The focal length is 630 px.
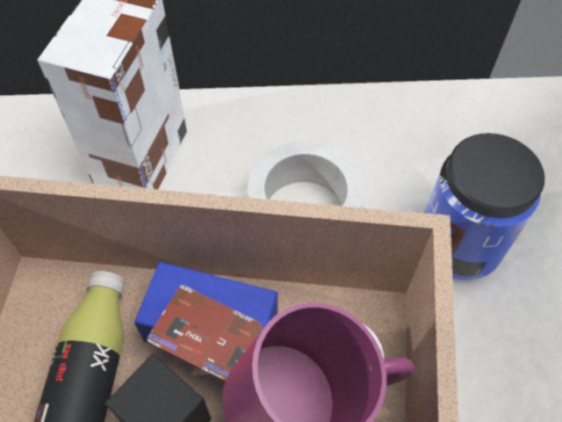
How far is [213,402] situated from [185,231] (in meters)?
0.142

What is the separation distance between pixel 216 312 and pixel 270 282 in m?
0.084

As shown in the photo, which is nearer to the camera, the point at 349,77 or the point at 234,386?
the point at 234,386

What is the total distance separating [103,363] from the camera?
0.493 metres

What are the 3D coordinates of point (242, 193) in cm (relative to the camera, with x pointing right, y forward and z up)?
(-3.8, 63.0, 1.7)

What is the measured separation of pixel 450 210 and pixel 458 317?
0.367ft

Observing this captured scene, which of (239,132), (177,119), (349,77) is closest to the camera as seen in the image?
(177,119)

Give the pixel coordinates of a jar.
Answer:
(486,200)

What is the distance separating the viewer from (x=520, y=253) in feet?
1.958

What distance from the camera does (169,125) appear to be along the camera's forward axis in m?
0.614

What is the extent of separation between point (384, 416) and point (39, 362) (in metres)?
0.291

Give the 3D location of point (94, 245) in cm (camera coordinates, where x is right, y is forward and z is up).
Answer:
(-16.3, 55.4, -3.0)

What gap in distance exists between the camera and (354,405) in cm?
41.0

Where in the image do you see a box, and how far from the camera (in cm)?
(118, 90), 48.8 cm

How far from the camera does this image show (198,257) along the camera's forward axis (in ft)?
1.812

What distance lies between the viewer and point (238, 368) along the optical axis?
1.325 ft

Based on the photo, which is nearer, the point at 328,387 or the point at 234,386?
the point at 234,386

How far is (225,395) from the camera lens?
1.416 feet

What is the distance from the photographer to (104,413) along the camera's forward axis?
1.604 feet
